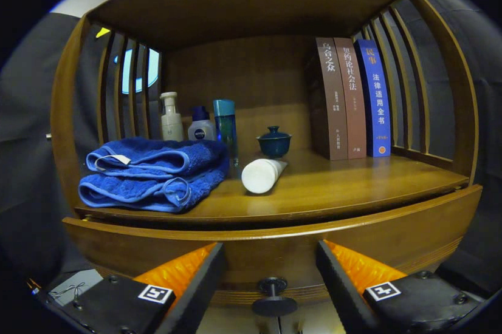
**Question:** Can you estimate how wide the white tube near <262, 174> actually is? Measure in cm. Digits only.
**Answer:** 3.6

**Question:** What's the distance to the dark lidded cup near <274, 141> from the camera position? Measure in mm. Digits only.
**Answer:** 376

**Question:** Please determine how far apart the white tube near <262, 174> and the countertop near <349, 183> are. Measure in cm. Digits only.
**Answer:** 10.3

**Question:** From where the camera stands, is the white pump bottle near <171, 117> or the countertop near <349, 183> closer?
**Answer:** countertop

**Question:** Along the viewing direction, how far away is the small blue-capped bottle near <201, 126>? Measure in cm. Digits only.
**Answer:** 37.5

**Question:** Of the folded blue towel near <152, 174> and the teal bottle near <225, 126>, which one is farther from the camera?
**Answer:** teal bottle

